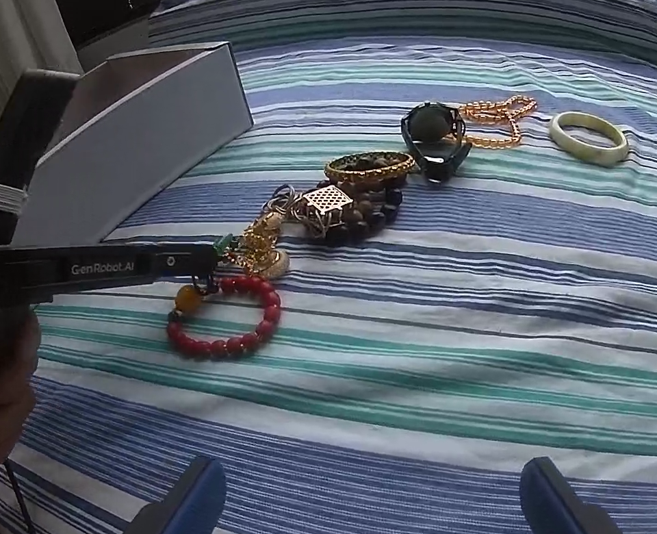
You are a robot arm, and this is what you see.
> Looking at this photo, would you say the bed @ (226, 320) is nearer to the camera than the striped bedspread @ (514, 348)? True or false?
False
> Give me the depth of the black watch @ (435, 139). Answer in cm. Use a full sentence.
Along the camera's viewing axis, the black watch @ (435, 139) is 34.4 cm out.
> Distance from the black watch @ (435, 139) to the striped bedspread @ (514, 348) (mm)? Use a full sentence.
The striped bedspread @ (514, 348) and the black watch @ (435, 139) are 210 mm apart.
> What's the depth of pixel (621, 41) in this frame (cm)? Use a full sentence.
From where the picture was taken, pixel (621, 41) is about 47.4 cm away.
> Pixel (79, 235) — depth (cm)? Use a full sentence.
From where the picture was taken, pixel (79, 235) is about 32.6 cm away.
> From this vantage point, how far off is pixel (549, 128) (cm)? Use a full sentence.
The camera sees pixel (549, 128) at a depth of 33.7 cm.
